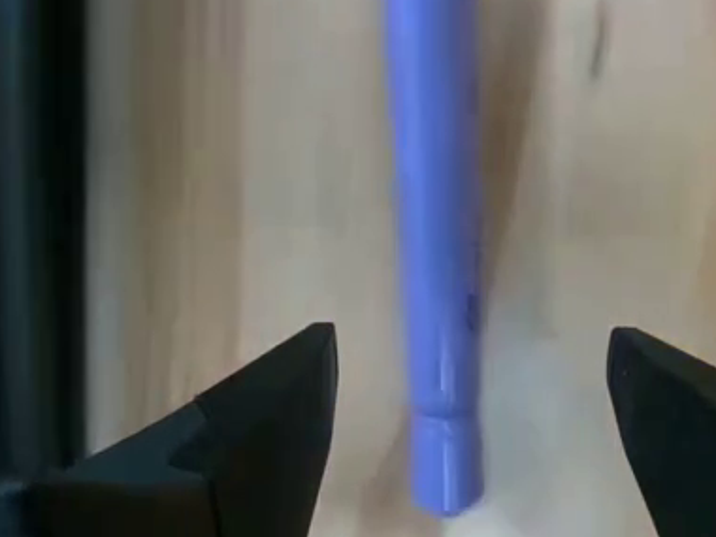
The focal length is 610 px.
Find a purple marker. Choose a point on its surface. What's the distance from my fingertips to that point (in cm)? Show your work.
Where the fingertips would meet: pixel (486, 358), depth: about 11.0 cm
Purple marker: pixel (434, 217), depth: about 11.8 cm
Ahead = object depth - fingertip depth = 11.8 - 11.0 = 0.8 cm
Right of the fingertips: about -0.9 cm
Down from the fingertips: about -2.6 cm
Straight-line distance = sqrt(ahead^2 + right^2 + down^2) = sqrt(0.8^2 + (-0.9)^2 + (-2.6)^2) = 2.9 cm
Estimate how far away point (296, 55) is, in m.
0.128
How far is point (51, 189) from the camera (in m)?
0.132
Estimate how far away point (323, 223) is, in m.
0.137
